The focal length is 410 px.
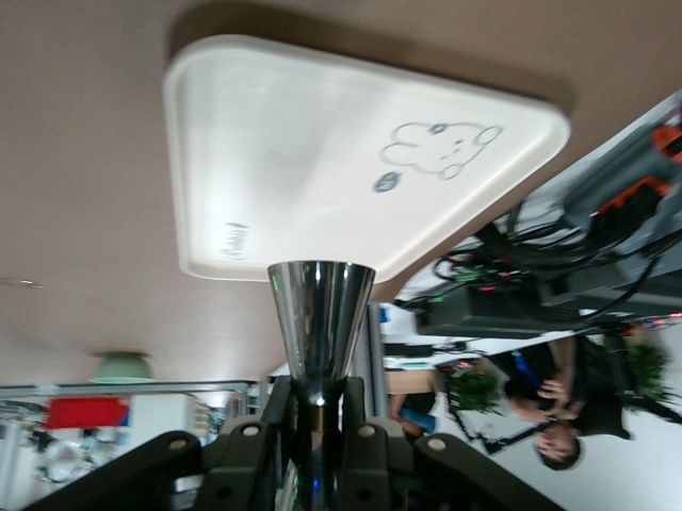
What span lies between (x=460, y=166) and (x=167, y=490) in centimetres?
24.8

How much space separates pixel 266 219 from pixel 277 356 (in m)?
0.849

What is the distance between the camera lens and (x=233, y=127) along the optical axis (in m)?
0.230

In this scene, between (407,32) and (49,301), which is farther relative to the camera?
(49,301)

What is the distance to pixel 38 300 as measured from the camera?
1.735 feet

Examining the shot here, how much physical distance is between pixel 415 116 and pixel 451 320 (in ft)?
1.266

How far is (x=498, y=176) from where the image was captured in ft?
0.951

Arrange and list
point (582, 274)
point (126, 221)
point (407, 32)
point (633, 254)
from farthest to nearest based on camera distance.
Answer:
point (582, 274), point (633, 254), point (126, 221), point (407, 32)

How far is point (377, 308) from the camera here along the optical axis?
609 millimetres

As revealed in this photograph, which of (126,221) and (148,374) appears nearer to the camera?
(126,221)

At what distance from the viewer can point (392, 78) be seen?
0.197m

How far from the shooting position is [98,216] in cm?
32.5

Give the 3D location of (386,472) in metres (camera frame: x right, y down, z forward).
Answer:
(0.010, 0.048, 0.094)

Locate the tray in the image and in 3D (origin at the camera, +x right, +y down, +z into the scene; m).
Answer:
(352,182), at (0.006, -0.055, 0.293)

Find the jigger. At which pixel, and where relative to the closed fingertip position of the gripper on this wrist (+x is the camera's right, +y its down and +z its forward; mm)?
(321, 319), offset (2, -42, -24)

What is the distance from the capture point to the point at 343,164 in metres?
0.271

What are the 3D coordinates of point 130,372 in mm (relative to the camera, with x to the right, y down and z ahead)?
(-493, 258, 945)

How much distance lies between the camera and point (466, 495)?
3.72 inches

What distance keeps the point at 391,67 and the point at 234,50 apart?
73 mm
